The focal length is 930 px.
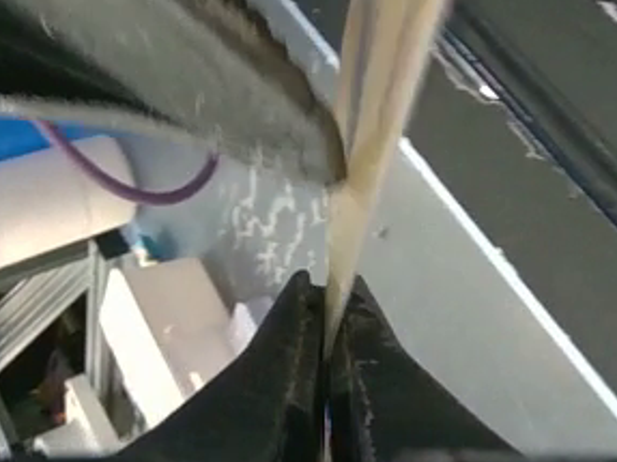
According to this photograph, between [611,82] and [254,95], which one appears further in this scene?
[611,82]

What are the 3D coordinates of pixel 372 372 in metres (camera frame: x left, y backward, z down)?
(-0.007, -0.098, 0.015)

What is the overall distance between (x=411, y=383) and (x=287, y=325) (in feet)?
0.076

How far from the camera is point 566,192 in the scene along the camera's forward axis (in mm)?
336

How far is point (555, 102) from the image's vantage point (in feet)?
1.093

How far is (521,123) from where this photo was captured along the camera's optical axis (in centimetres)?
34.5

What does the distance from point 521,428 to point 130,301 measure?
0.323 m

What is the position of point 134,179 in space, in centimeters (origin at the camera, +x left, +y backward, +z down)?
(13.9, -74.6, -4.2)

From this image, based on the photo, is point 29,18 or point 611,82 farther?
point 611,82

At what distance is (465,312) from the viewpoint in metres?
0.418

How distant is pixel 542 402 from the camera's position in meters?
0.391

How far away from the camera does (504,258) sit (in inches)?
15.05

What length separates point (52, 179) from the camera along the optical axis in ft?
2.372

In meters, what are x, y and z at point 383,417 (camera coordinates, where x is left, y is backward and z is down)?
(-0.007, -0.086, 0.017)

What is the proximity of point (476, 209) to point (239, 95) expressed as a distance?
295 millimetres

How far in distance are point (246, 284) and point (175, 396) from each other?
0.282 ft

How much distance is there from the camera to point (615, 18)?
0.970ft

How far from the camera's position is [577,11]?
1.011 feet

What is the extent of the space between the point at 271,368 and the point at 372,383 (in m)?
0.011

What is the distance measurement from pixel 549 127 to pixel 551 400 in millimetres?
118
